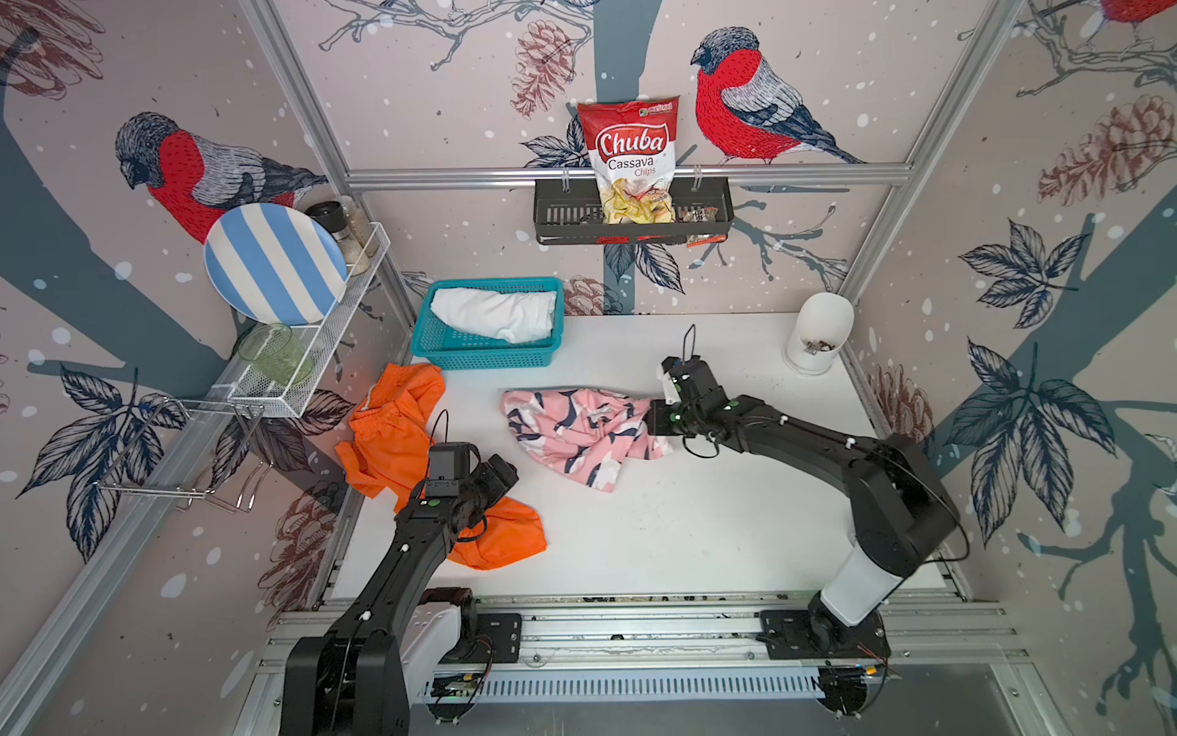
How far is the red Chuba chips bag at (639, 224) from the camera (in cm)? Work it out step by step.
Endpoints: (605, 226), (673, 221)
Physical size ≈ 13.6 cm
Apparent size = √((673 − 605)² + (226 − 221)²) = 68 px
Focal length ≈ 450 px
Distance from the camera = focal length × physical size ÷ apparent size = 450 × 13.6 ÷ 68 = 90.0 cm
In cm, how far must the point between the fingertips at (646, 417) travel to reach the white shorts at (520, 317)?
44.4
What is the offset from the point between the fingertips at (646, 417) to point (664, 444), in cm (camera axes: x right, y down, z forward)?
3.4, 5.0, -2.5
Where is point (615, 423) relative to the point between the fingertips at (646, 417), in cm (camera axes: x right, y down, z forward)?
-6.4, 1.3, 1.0
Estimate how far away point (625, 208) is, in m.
0.881
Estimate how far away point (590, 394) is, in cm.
96.4
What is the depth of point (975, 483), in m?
0.827
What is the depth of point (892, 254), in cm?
105.3
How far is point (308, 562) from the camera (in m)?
0.852
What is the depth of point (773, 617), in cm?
76.2
